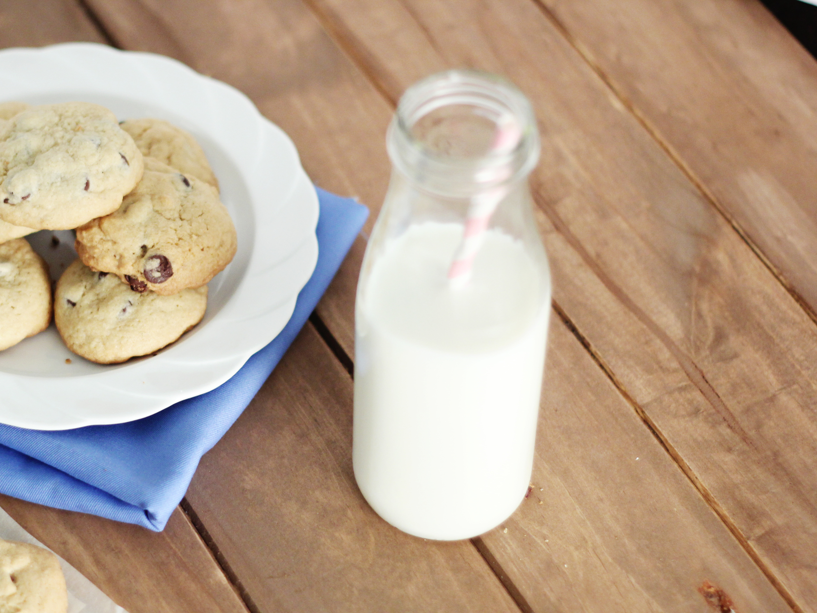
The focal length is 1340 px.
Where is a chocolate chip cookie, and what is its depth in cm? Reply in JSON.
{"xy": [59, 166], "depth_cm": 45.4}
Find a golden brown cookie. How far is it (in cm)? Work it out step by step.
Pixel: (162, 234)
Edges: (76, 250), (232, 221)
Size in pixels = sqrt((232 - 76)^2 + (250 - 221)^2) = 159 px
Actual size ≈ 5.5 cm
Distance = focal length * actual size / size in pixels = 1340 * 5.5 / 159 = 46.4 cm
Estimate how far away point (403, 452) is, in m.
0.429
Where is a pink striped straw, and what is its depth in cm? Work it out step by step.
Pixel: (483, 202)
Edges: (454, 286), (513, 118)
Size in pixels = sqrt((513 - 454)^2 + (286 - 118)^2) = 178 px
Actual size ≈ 4.9 cm
Distance = focal length * actual size / size in pixels = 1340 * 4.9 / 178 = 36.9 cm
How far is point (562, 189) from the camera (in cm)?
53.3
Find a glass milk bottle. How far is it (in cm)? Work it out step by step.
Pixel: (452, 312)
Edges: (438, 537), (468, 74)
Size in pixels = sqrt((468 - 438)^2 + (537 - 74)^2) = 464 px
Actual size ≈ 13.5 cm
Distance = focal length * actual size / size in pixels = 1340 * 13.5 / 464 = 39.0 cm
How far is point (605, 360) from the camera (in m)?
0.491
